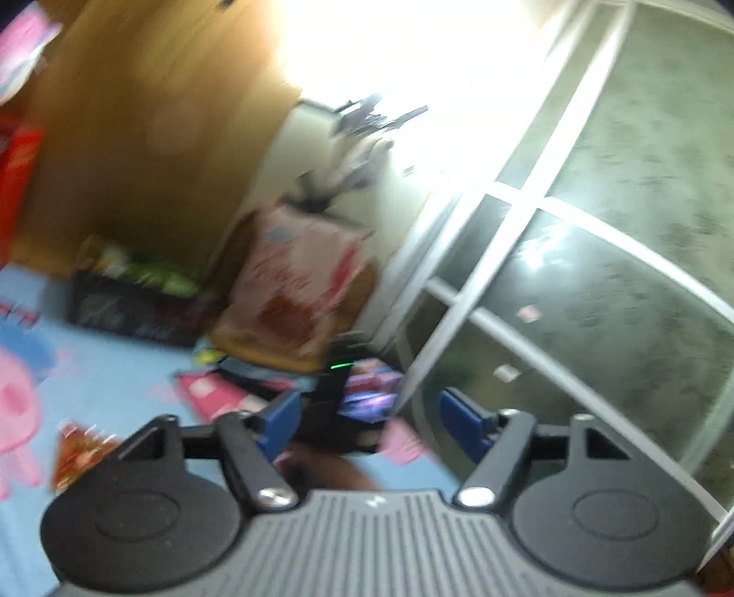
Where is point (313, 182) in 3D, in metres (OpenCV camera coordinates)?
(-0.113, -0.243, 0.587)

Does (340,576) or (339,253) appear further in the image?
(339,253)

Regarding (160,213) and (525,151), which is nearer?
(160,213)

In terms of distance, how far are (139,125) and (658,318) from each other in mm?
872

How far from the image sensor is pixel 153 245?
1.494 ft

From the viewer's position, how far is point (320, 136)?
548 mm

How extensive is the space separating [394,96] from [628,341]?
2.089ft

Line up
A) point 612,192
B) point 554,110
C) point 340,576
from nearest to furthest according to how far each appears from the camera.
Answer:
point 340,576 → point 612,192 → point 554,110

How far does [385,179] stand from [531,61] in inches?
23.74

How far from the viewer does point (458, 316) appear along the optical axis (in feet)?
2.255

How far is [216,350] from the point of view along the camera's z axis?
0.480 m

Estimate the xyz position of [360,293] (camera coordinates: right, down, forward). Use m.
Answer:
(-0.035, -0.051, 0.801)

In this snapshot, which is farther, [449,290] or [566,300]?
[449,290]

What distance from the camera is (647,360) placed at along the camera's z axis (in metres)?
0.441

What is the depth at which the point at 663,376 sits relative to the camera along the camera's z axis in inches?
16.32

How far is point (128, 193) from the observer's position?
38.2cm

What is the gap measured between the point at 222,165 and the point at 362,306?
477 millimetres

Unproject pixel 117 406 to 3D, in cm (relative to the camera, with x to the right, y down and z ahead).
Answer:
(-25.6, 9.0, 25.9)

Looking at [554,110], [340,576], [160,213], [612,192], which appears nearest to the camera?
[340,576]

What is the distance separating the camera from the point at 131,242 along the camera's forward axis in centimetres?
42.8

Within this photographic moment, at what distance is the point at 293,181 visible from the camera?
1.849 feet

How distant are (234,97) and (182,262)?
0.924 feet

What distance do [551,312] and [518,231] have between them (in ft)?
0.619
